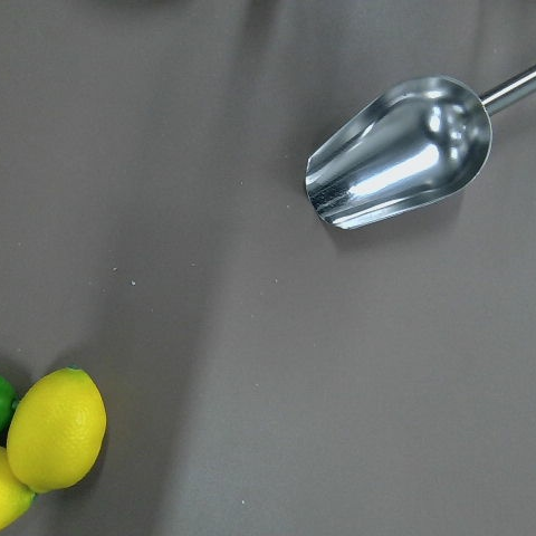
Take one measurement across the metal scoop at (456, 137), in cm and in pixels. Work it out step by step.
True size ≈ 8.7 cm
Edges: (436, 77), (471, 181)
Apparent size = √((471 − 436)² + (181 − 77)²) = 110 px
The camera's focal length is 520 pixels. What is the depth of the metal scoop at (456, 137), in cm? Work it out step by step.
Depth = focal length × true size ÷ apparent size = 520 × 8.7 ÷ 110 = 41.1 cm
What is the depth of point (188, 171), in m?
0.435
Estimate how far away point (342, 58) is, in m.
0.443
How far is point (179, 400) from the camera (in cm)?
42.4
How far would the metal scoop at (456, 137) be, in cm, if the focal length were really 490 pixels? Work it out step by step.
Depth = focal length × true size ÷ apparent size = 490 × 8.7 ÷ 110 = 38.8 cm
